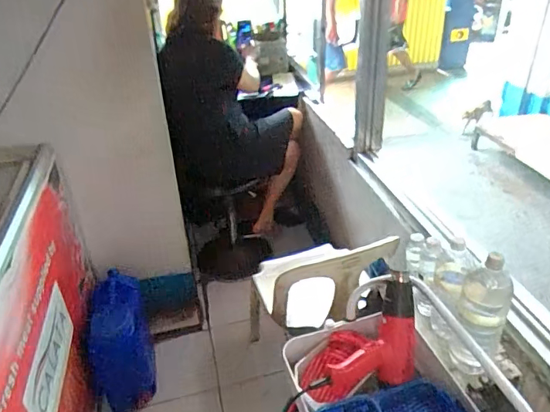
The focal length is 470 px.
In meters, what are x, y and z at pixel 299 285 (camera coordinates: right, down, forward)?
(0.076, 0.247, 1.460)

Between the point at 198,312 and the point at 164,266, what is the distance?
44.1 centimetres

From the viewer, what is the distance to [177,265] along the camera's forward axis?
2359 mm

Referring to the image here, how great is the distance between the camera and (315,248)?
1.794 metres

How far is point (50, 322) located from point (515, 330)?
1172 millimetres

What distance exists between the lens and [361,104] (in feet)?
5.510

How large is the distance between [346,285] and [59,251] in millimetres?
975

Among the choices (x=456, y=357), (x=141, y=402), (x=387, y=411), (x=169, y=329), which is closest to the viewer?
(x=387, y=411)

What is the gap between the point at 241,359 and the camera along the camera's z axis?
1904 mm

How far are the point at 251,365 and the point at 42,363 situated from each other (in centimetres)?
85.2

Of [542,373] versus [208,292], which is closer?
[542,373]

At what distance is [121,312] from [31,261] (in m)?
0.716

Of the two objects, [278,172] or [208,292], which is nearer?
[208,292]

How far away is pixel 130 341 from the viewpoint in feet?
6.059

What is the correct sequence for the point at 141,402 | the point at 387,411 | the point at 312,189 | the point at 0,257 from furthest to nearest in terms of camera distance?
the point at 312,189 → the point at 141,402 → the point at 0,257 → the point at 387,411

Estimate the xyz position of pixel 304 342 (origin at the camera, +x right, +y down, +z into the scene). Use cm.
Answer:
(6.5, 30.0, 103.4)

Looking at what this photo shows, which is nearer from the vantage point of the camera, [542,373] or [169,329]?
[542,373]

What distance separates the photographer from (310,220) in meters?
2.324

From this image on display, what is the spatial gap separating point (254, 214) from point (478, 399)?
1697 millimetres

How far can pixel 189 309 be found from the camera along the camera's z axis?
203.0 centimetres

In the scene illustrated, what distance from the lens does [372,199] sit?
2.040m

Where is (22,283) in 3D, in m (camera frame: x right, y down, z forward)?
(-0.609, 0.187, 1.155)

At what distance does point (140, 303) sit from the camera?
1.913 m
